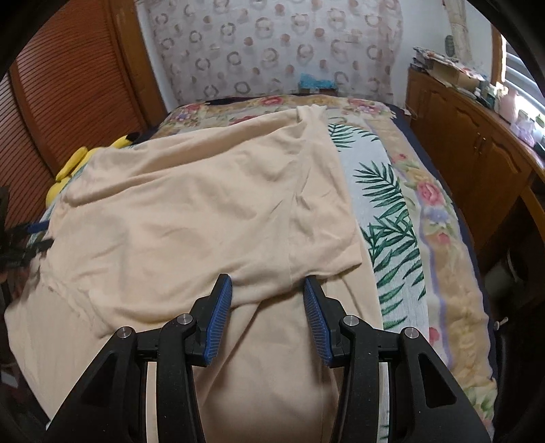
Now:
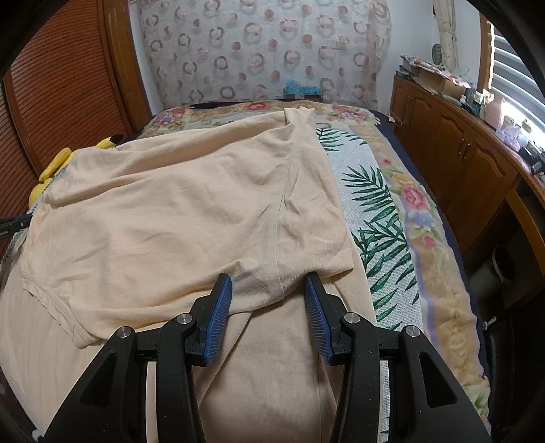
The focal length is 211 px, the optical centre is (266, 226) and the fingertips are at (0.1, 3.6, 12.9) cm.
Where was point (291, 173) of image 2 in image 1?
[303, 169]
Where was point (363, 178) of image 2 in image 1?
[374, 174]
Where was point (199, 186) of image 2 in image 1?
[215, 183]
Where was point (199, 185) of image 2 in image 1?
[214, 183]
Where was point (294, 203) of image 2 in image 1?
[305, 199]
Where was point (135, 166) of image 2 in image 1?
[153, 165]
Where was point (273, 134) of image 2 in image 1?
[285, 132]
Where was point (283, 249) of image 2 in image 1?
[294, 242]
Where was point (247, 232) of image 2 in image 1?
[260, 226]
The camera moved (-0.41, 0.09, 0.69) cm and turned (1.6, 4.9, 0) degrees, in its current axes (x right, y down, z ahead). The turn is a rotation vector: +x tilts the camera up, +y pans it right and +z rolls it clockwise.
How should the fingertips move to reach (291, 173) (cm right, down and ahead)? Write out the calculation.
In image 1: (303, 169)
Lens distortion: small
Corrected for the turn = (303, 169) rotated by (-1.6, -4.9, 0) degrees = (284, 176)
Disparity in x = 284 - 291 = -7 px, too small to triangulate
Depth by eye: about 17.0 cm
Right of the camera: about 2.1 cm
Down from the camera: about -4.4 cm
Offset = (right, down, depth) - fingertips = (2.1, -4.4, 17.0) - (0.1, 3.6, 12.9) = (2.0, -8.0, 4.1) cm
Is that point where the fingertips would close? no
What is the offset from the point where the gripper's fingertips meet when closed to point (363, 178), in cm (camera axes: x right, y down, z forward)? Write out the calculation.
In image 1: (374, 174)
Lens distortion: too large to triangulate
Depth by eye: about 18.9 cm
Right of the camera: about 9.6 cm
Down from the camera: about -4.7 cm
Offset = (right, down, depth) - fingertips = (9.6, -4.7, 18.9) - (0.1, 3.6, 12.9) = (9.5, -8.3, 6.0) cm
Is that point where the fingertips would close? no
